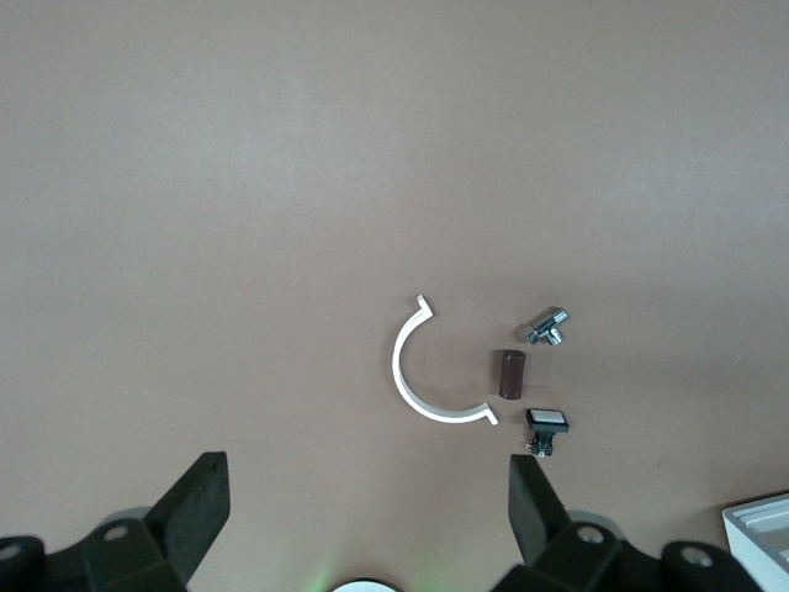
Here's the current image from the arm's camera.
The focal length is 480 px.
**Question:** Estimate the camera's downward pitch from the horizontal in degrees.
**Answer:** Approx. 79 deg.

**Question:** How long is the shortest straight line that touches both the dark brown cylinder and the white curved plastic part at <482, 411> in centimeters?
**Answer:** Approx. 2.1 cm.

